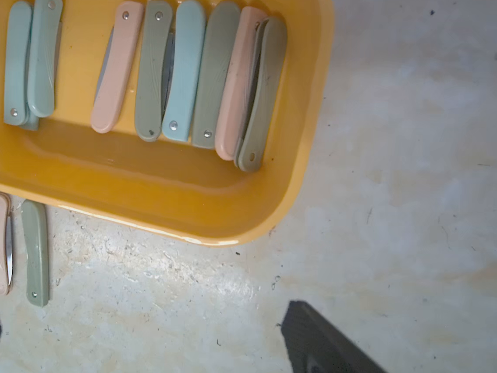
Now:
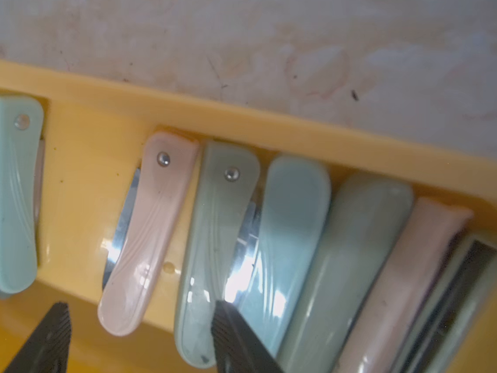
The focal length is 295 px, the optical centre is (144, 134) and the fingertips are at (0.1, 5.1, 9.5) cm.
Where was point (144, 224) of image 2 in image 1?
[116, 55]
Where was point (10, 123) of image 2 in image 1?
[45, 4]
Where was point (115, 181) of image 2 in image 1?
[100, 41]
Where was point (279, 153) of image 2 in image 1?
[180, 3]
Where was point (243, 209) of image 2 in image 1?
[166, 37]
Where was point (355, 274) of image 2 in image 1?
[219, 67]
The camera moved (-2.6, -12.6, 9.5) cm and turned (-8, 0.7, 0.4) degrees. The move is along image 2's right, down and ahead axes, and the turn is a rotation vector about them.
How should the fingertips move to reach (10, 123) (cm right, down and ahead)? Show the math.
Match in image 1: (45, 4)
Lens distortion: small, but non-square pixels can throw off triangulation
Estimated depth ≈ 12.9 cm
Right of the camera = (x - centre x) * depth / focal length = (10 - 144) * 12.9 / 295 = -5.9 cm
Down from the camera = (y - centre y) * depth / focal length = (123 - 134) * 12.9 / 295 = -0.5 cm
From the fingertips = (right, down, depth) - fingertips = (-5.9, -0.5, 12.9) - (0.1, 5.1, 9.5) = (-6.0, -5.6, 3.4) cm
Between the fingers? no
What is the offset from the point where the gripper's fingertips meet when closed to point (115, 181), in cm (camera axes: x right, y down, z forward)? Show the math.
Match in image 1: (100, 41)
Lens distortion: small, but non-square pixels can throw off triangulation
Estimated depth ≈ 14.0 cm
Right of the camera = (x - centre x) * depth / focal length = (115 - 144) * 14.0 / 295 = -1.4 cm
Down from the camera = (y - centre y) * depth / focal length = (181 - 134) * 14.0 / 295 = 2.2 cm
From the fingertips = (right, down, depth) - fingertips = (-1.4, 2.2, 14.0) - (0.1, 5.1, 9.5) = (-1.5, -2.9, 4.5) cm
Between the fingers? no
